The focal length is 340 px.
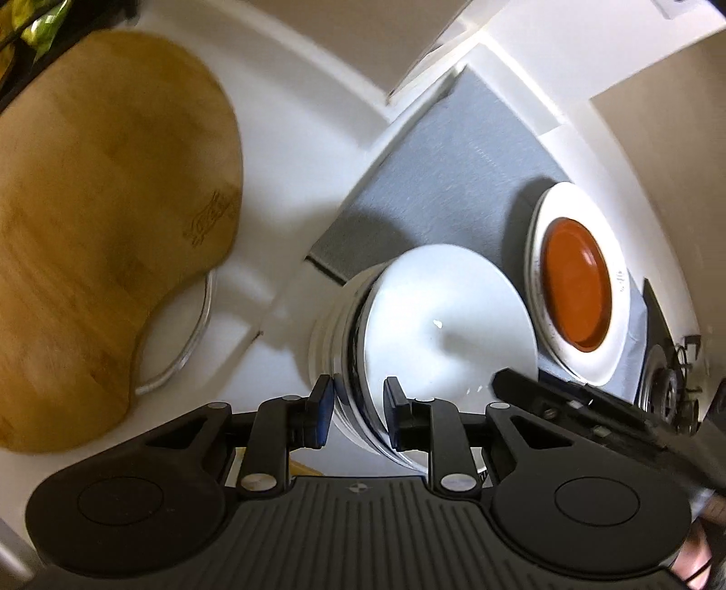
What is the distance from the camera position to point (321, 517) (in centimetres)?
4.9

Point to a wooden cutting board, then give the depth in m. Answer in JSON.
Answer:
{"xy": [105, 227], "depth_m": 0.166}

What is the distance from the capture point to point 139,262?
175 mm

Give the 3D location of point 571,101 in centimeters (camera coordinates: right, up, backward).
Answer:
(25.0, 24.0, -29.1)

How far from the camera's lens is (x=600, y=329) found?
329 millimetres

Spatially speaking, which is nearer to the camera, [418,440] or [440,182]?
[418,440]

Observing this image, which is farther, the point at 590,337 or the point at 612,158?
the point at 612,158

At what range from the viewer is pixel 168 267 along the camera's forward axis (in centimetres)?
18.3

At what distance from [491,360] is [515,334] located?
1.9 centimetres

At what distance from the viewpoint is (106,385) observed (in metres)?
0.16

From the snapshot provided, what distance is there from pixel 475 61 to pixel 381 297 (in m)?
0.34

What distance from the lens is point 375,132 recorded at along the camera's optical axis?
231mm

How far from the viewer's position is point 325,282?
0.23 meters

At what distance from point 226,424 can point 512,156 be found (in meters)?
0.36

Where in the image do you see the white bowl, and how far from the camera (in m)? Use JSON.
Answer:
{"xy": [447, 318], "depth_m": 0.173}

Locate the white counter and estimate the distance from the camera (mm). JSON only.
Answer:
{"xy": [295, 182], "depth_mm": 233}

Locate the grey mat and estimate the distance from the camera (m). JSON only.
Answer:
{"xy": [454, 182], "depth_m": 0.283}

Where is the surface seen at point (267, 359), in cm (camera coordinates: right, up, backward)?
(-6.0, -3.6, -21.2)

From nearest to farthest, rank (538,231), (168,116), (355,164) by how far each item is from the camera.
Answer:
(168,116), (355,164), (538,231)

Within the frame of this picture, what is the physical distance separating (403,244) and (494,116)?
0.20 meters

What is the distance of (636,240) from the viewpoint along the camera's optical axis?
458mm
